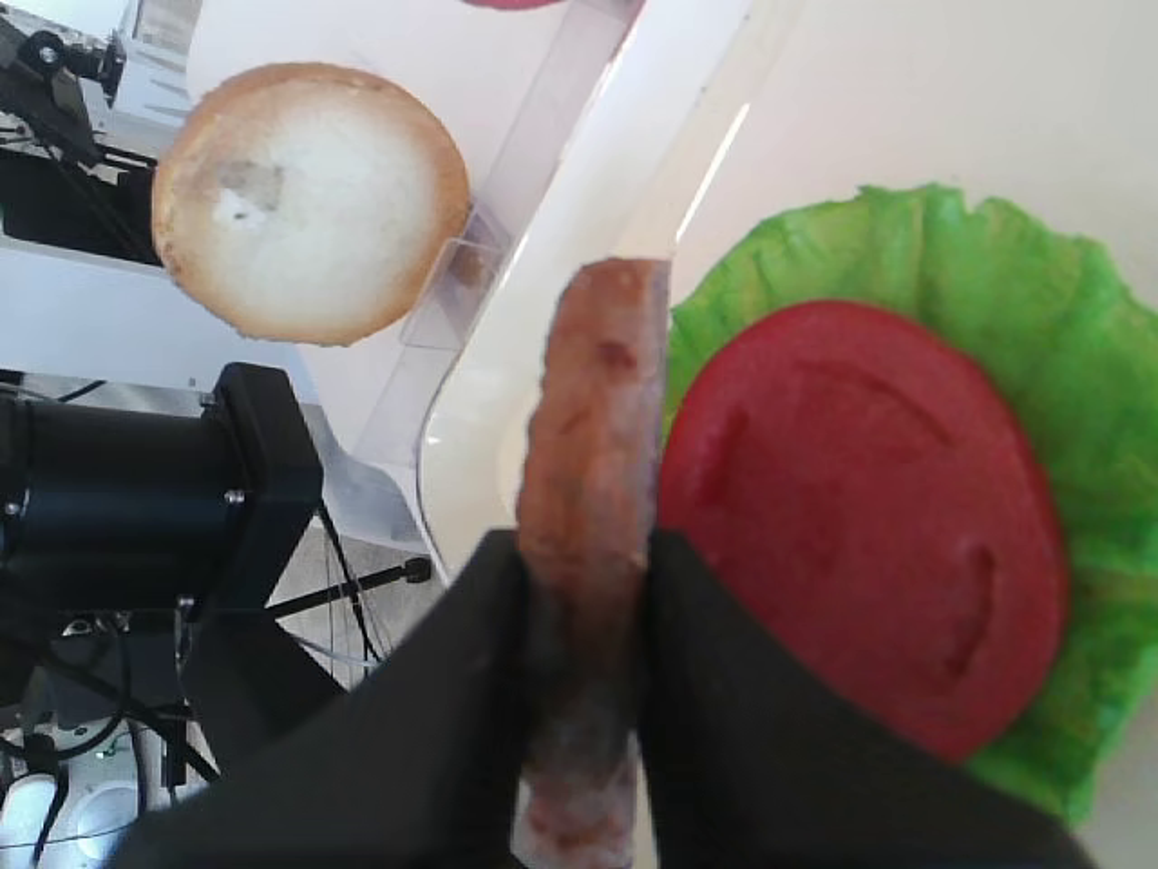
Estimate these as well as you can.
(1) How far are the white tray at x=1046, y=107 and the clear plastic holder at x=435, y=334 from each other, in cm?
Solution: around 20.0 centimetres
